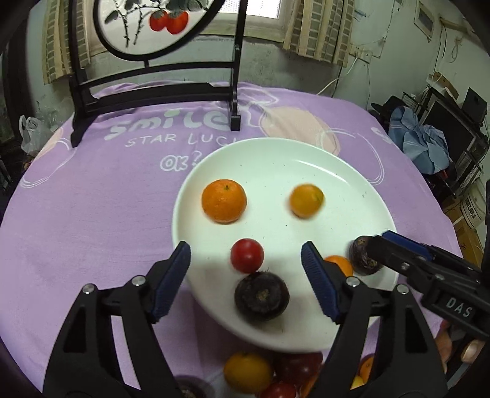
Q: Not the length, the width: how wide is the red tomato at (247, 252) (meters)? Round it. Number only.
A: 0.03
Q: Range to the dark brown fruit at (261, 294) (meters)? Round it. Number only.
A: 0.13
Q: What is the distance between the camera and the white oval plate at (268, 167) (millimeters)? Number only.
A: 246
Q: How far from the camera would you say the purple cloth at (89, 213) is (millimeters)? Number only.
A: 172
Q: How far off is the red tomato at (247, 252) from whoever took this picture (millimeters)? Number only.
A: 143
